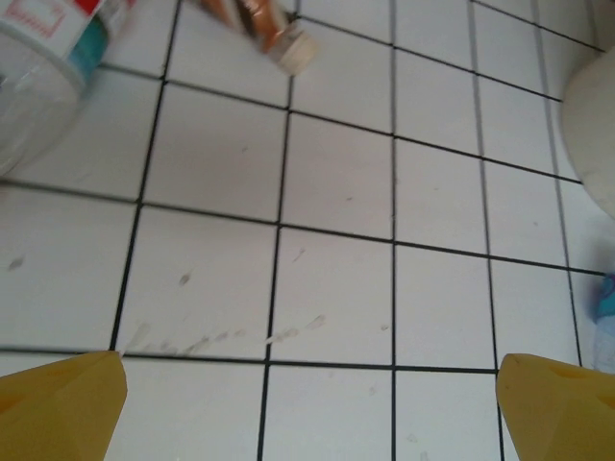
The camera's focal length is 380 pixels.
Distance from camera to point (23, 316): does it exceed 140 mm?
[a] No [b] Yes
[b] Yes

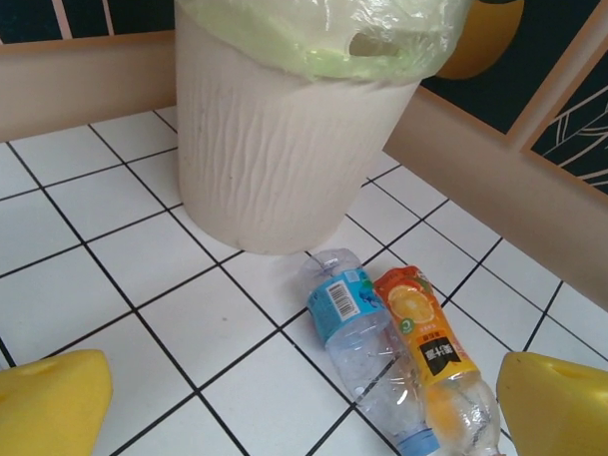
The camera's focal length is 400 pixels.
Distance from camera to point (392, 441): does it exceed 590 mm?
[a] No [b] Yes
[a] No

